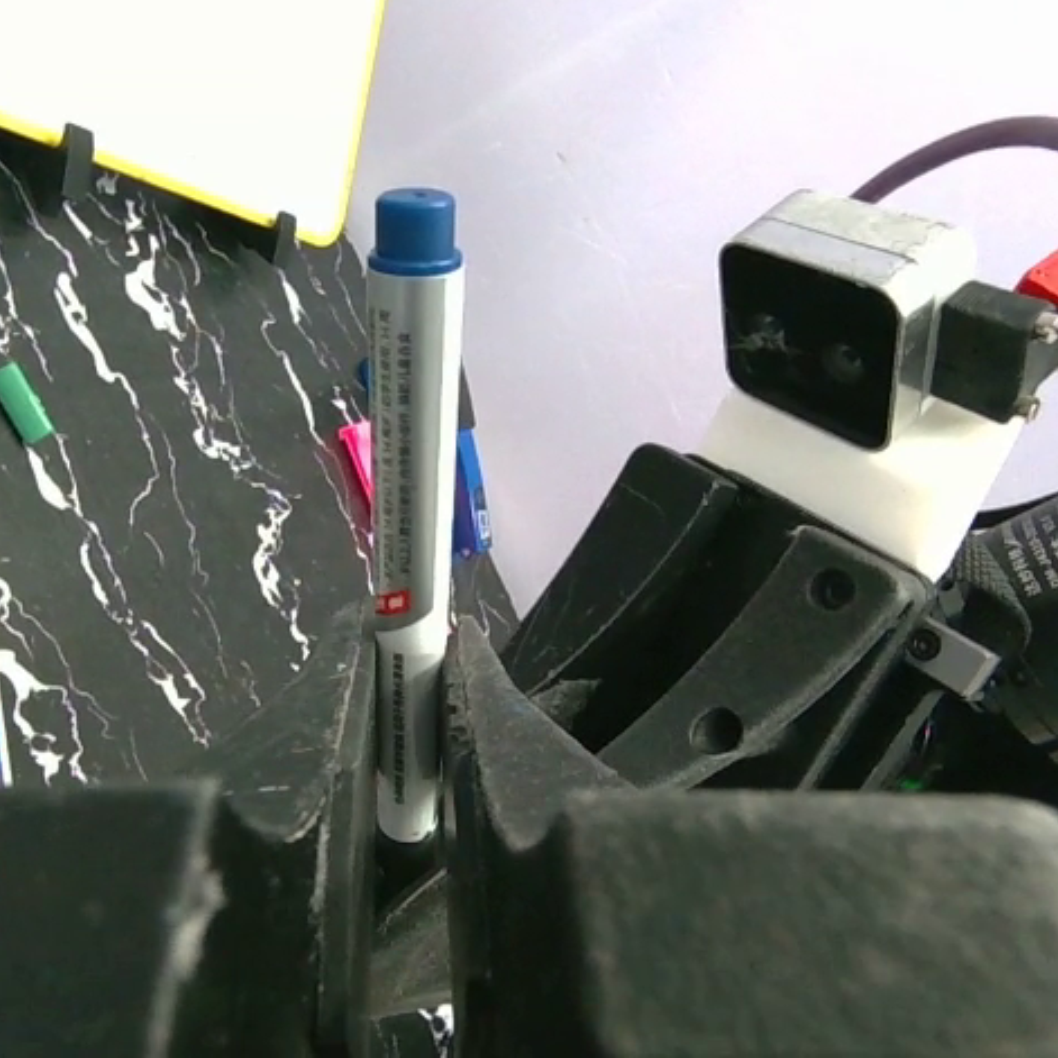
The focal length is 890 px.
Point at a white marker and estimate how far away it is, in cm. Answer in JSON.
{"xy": [416, 261], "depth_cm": 9.5}
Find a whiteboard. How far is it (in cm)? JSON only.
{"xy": [221, 90], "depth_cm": 44.4}
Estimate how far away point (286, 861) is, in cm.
5.0
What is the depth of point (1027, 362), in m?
0.155
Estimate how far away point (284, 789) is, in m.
0.076
